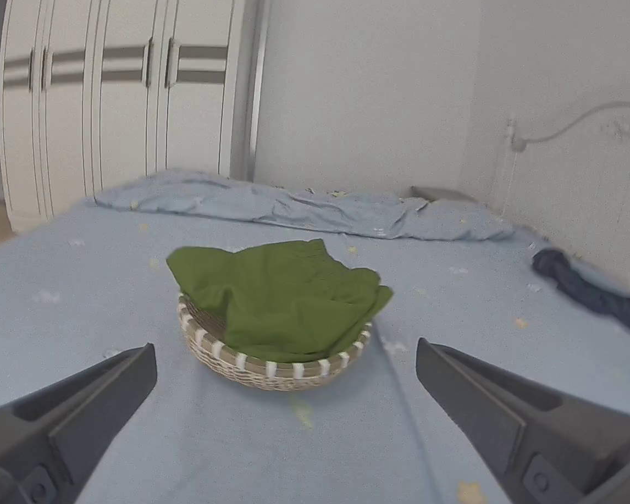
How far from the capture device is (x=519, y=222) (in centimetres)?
137.2

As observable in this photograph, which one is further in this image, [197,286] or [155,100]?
[155,100]

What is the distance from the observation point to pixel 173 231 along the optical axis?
2.483ft

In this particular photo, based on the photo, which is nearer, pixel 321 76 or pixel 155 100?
pixel 155 100

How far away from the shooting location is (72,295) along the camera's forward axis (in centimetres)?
41.7

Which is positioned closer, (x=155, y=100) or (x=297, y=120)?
(x=155, y=100)

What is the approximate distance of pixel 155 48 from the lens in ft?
3.409

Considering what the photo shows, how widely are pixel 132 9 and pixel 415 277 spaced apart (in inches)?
67.78

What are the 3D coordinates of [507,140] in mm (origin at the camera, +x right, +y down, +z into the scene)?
(1137, -605, 1413)

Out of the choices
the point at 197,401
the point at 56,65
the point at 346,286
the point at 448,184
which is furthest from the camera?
the point at 448,184

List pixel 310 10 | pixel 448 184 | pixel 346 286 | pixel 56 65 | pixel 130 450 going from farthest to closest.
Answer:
pixel 448 184, pixel 310 10, pixel 56 65, pixel 346 286, pixel 130 450

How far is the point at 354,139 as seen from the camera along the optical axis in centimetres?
184.0

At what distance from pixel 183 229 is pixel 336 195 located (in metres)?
0.690

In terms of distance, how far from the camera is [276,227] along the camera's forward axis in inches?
35.17

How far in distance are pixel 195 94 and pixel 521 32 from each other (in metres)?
1.913

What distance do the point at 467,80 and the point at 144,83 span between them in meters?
2.130

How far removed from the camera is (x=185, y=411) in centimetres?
29.5

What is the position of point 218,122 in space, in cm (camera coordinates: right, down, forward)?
(-46.8, -62.5, 124.4)

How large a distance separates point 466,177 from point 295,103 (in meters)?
1.352

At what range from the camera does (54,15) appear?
83.2 centimetres

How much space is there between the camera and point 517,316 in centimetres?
57.3

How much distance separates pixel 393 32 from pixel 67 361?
7.308ft

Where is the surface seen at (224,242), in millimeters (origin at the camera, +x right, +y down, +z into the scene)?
(-243, -22, 741)
